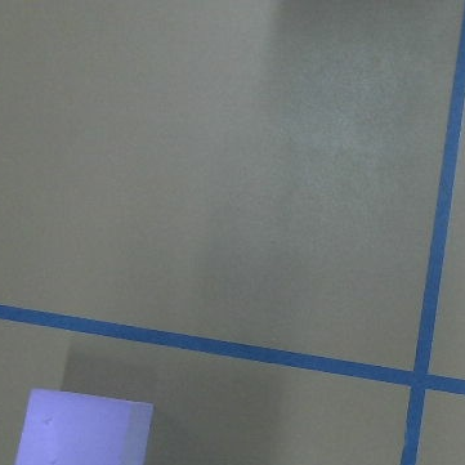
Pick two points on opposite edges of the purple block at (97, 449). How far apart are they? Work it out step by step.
Physical span: about 7.6 cm
Edge pixels: (20, 438), (143, 457)
Span in pixels = sqrt((143 - 20)^2 + (457 - 438)^2) = 124 px
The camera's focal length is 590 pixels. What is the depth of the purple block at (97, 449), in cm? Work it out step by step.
Distance from the camera = focal length * physical span / span in pixels = 590 * 7.6 / 124 = 36.2 cm
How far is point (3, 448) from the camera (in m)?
0.41
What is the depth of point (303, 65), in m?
0.45
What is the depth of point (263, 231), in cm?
42.6
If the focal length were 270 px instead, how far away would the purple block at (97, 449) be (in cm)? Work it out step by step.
Distance from the camera = focal length * physical span / span in pixels = 270 * 7.6 / 124 = 16.5 cm
